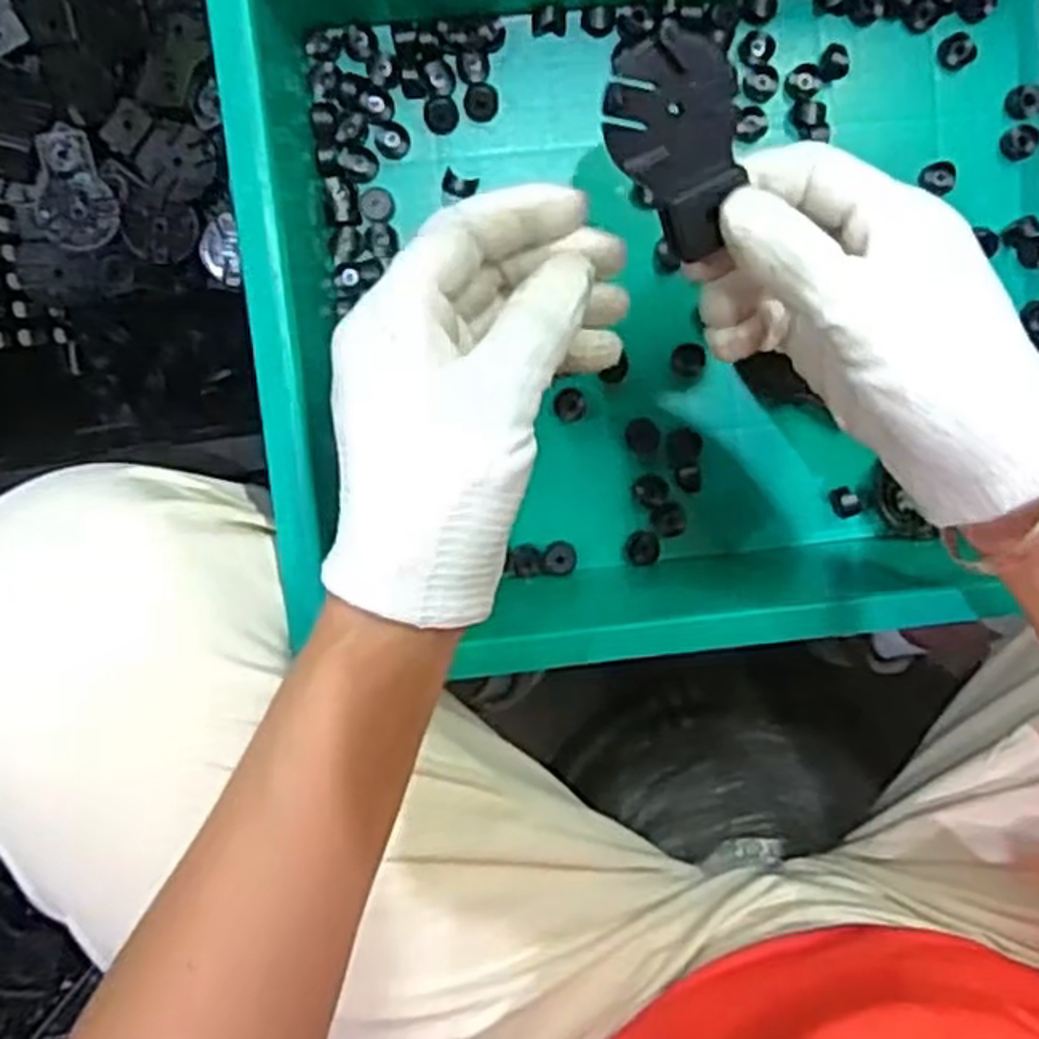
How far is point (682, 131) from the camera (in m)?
0.29
